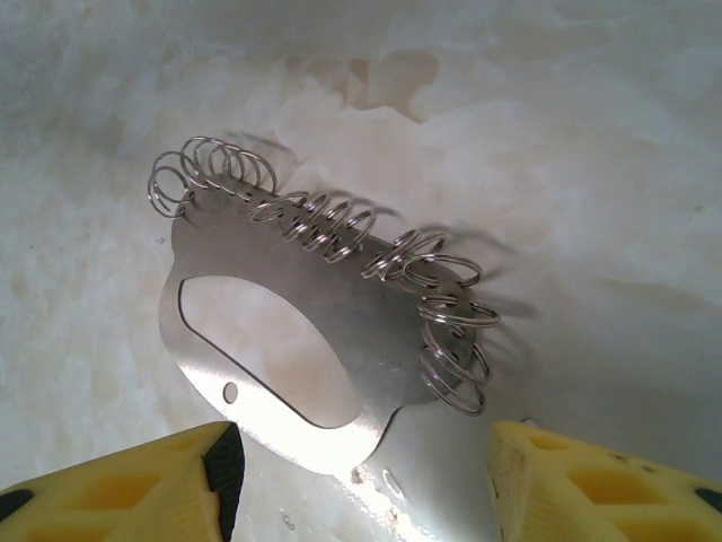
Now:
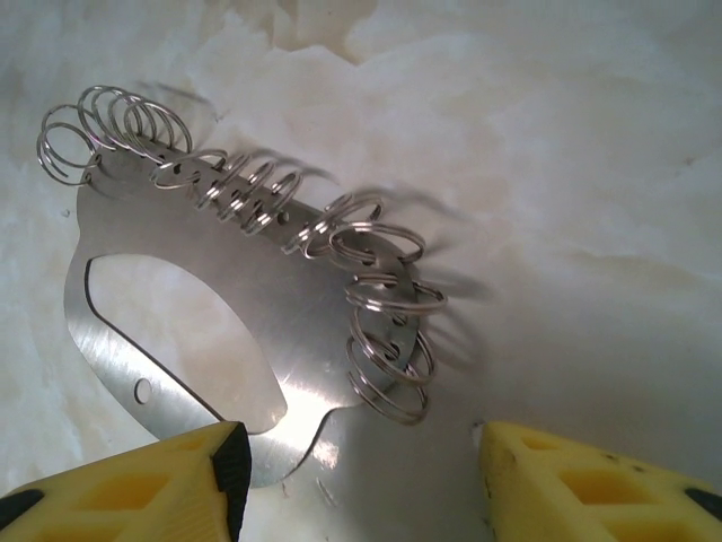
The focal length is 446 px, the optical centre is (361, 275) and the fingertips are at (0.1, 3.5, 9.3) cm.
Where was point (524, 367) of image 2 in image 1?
[564, 373]
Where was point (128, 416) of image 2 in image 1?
[217, 414]
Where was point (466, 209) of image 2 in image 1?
[515, 243]
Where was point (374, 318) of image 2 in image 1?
[439, 331]
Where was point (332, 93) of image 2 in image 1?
[399, 146]
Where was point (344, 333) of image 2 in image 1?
[415, 342]
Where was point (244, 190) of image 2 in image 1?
[325, 225]
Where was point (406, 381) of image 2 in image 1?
[469, 380]
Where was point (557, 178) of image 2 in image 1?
[590, 221]
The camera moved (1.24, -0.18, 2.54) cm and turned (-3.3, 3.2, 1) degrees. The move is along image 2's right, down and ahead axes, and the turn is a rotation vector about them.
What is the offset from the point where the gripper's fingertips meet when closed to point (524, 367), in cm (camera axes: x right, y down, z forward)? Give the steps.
Same point in image 1: (564, 373)
Lens distortion: small
Corrected for the turn = (564, 373) rotated by (3.3, -3.2, -1) degrees = (534, 341)
Disparity in y = 341 - 367 = -26 px
Pixels from centre = 341 - 275 = 66 px
Depth = (focal length * move down - pixels from centre * move ahead) / disparity = (446 * (-0.18) - 66 * 2.54) / (-26) = (-80.28 - 167.64) / (-26) = -247.92 / (-26) = 9.5 cm
Right of the camera = (x - centre x) * depth / focal length = (524 - 361) * 9.5 / 446 = 3.5 cm
Down from the camera = (y - centre y) * depth / focal length = (367 - 275) * 9.5 / 446 = 2.0 cm
Offset = (right, down, depth) - fingertips = (3.5, 2.0, 9.5) - (0.1, 3.5, 9.3) = (3.4, -1.5, 0.2) cm
If I closed now, would that point be between the fingertips? maybe
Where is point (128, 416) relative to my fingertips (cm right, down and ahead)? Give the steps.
Same point in image 1: (217, 414)
Lens distortion: small
Corrected for the turn = (217, 414) rotated by (3.3, -3.2, -1) degrees = (194, 391)
Disparity in x = 194 - 128 = 66 px
Pixels from centre = 194 - 361 = -167 px
Depth = (focal length * move right - pixels from centre * move ahead) / disparity = (446 * 1.24 - (-167) * 2.54) / 66 = (553.04 - (-424.18)) / 66 = 977.22 / 66 = 14.8 cm
Right of the camera = (x - centre x) * depth / focal length = (128 - 361) * 14.8 / 446 = -7.7 cm
Down from the camera = (y - centre y) * depth / focal length = (416 - 275) * 14.8 / 446 = 4.7 cm
Offset = (right, down, depth) - fingertips = (-7.7, 4.7, 14.8) - (0.1, 3.5, 9.3) = (-7.8, 1.2, 5.5) cm
If I closed now, would that point be between the fingertips? no
